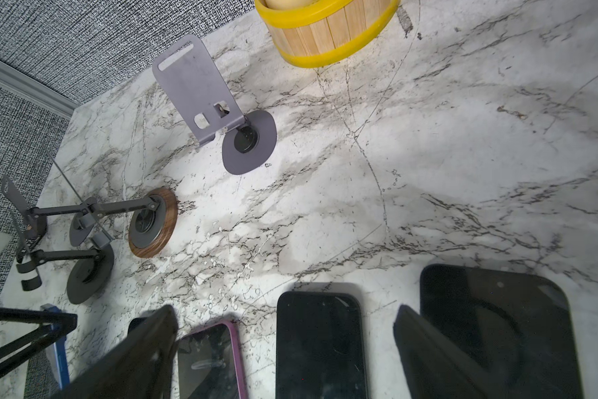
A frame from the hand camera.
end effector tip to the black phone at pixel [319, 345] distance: 10.4 cm
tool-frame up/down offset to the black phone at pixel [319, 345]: down by 9.1 cm
